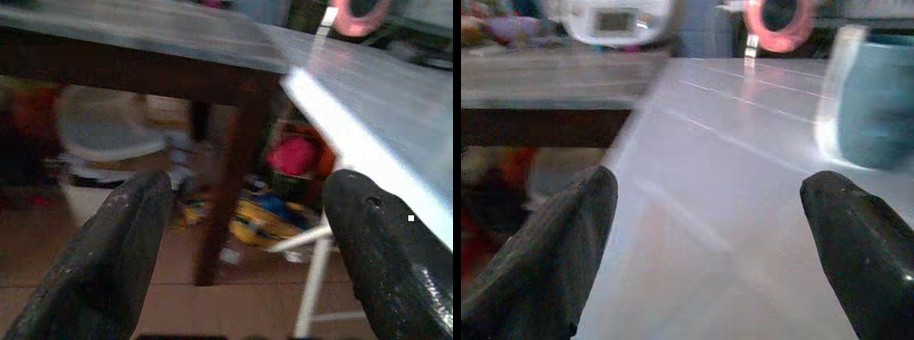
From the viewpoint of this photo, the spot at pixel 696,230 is 6.6 inches away.
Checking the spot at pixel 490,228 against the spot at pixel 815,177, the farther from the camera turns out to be the spot at pixel 490,228.
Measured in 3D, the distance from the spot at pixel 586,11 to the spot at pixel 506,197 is 24.0 inches.
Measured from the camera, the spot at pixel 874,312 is 2.5 inches away.
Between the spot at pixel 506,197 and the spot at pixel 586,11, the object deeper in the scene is the spot at pixel 506,197.
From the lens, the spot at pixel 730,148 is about 10.5 inches away.
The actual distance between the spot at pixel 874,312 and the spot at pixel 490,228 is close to 42.9 inches.
